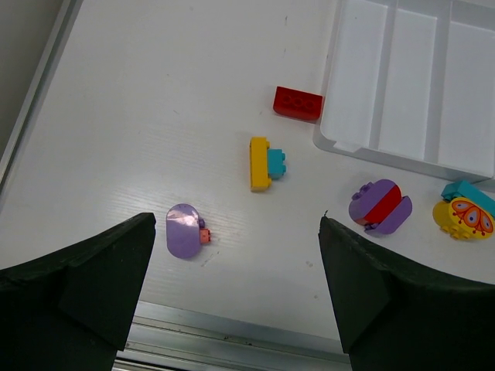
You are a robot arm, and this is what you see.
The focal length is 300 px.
### A guess about which side of the orange butterfly the small teal lego at (277,169) is on turned out correct. Which side was guessed, left or right?
[a] left [b] right
a

### If the picture were gradually cropped from its right side, which of the small teal lego at (277,169) or the orange butterfly would survive longer?
[a] the orange butterfly [b] the small teal lego
b

